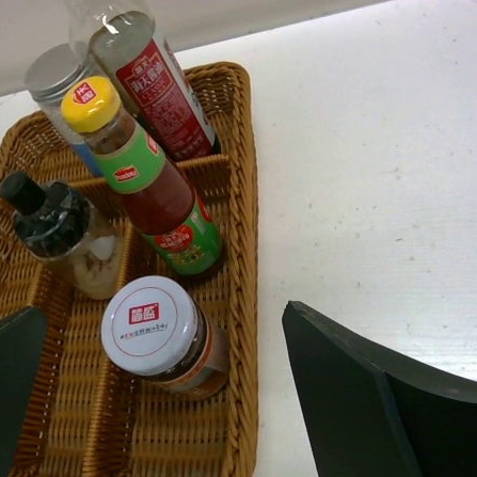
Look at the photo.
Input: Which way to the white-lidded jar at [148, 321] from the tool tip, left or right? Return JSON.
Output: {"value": "left"}
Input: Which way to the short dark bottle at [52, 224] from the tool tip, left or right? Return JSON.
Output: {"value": "left"}
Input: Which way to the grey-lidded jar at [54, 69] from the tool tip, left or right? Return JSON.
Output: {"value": "left"}
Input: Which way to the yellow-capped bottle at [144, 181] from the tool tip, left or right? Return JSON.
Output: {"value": "left"}
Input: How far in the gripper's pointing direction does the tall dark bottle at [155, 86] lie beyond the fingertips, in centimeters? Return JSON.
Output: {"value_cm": 22.3}
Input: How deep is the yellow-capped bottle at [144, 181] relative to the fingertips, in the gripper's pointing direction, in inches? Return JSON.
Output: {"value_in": 5.0}
